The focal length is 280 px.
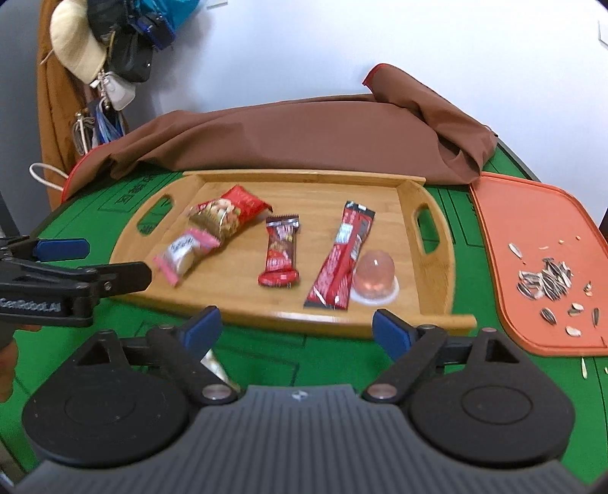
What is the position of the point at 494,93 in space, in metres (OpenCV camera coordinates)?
(0.627, -0.483, 0.664)

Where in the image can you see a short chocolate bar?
(280, 251)

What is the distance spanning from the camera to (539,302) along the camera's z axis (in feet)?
0.702

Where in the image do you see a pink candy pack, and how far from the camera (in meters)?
(186,253), 0.264 meters

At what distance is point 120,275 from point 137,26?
2.688 ft

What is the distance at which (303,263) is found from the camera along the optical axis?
280mm

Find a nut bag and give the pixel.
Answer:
[228,213]

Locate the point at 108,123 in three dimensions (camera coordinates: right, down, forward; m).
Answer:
(-0.626, -0.387, 0.711)

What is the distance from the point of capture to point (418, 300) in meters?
0.234

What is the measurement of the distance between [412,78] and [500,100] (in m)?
0.434

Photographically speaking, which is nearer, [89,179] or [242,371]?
[242,371]

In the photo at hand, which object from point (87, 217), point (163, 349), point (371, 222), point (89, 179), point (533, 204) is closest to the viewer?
point (163, 349)

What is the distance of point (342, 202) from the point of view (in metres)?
0.362

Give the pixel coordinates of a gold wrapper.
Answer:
(215, 367)

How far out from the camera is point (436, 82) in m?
0.714

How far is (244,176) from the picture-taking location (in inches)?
16.41

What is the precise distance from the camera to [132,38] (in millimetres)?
546

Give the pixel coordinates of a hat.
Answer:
(77,41)

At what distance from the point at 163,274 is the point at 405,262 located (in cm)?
25.2

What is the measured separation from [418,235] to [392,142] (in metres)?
0.212

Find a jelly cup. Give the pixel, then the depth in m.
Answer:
[374, 279], 0.231 m

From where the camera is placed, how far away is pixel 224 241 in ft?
0.982

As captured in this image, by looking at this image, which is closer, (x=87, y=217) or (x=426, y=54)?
(x=87, y=217)
